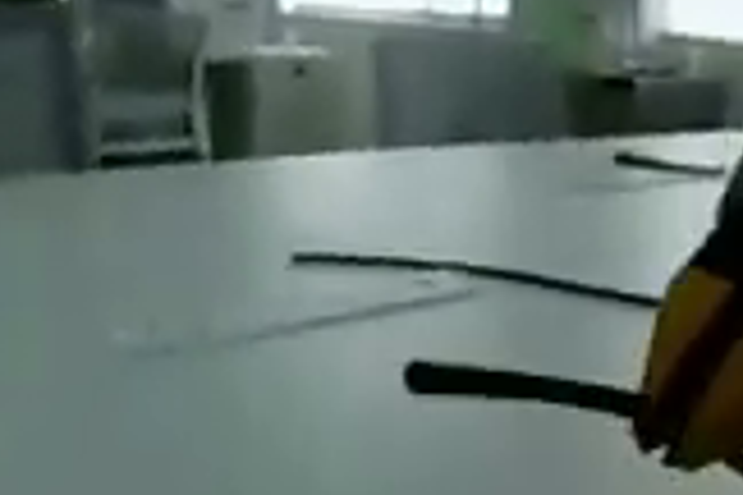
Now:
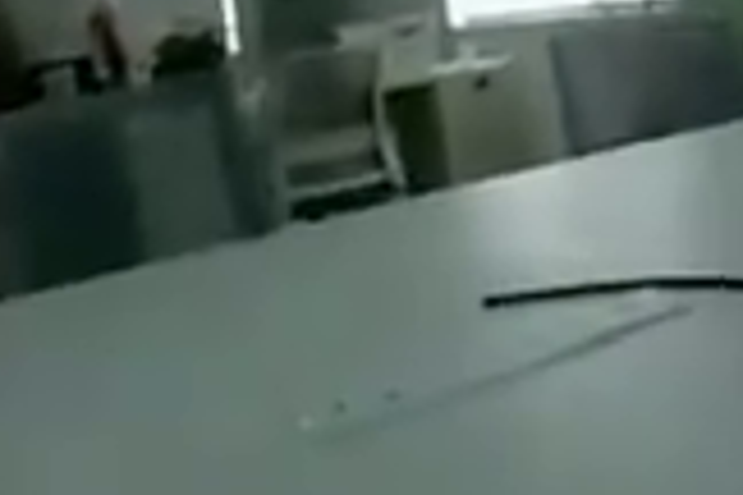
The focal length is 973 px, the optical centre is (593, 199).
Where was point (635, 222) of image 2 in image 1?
[442, 212]
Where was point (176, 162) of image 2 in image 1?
[7, 88]
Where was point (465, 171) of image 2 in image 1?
[274, 149]
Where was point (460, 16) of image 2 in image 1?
[290, 1]
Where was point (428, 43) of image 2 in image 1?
[255, 22]
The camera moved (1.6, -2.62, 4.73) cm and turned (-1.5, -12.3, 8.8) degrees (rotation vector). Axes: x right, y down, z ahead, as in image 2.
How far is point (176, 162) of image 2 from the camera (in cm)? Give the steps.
In image 1: (7, 88)
Lens distortion: too large to triangulate
Depth ≈ 112.2 cm
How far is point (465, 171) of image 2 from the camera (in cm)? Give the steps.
In image 1: (274, 149)
Lens distortion: too large to triangulate
Depth ≈ 385.1 cm
